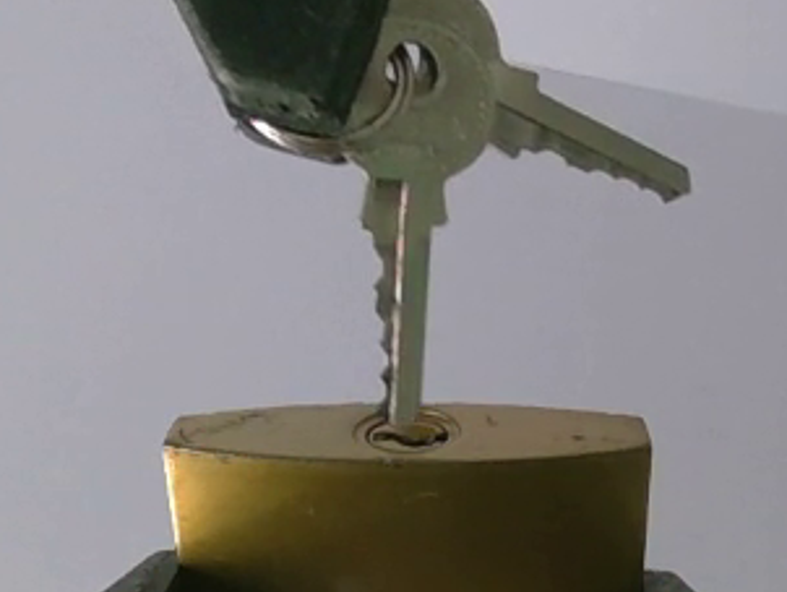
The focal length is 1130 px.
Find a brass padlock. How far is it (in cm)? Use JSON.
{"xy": [410, 559], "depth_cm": 12.7}
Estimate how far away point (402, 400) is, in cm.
13.6
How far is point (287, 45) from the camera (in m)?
0.115
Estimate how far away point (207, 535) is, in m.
0.132
